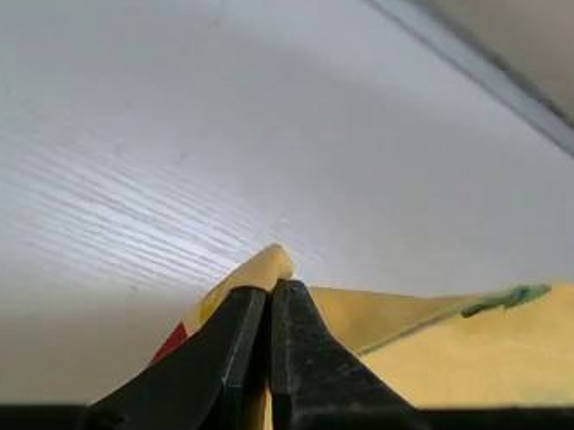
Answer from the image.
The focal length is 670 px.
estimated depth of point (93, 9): 35.3 cm
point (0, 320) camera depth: 31.7 cm
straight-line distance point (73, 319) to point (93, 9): 16.1 cm
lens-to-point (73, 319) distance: 33.4 cm
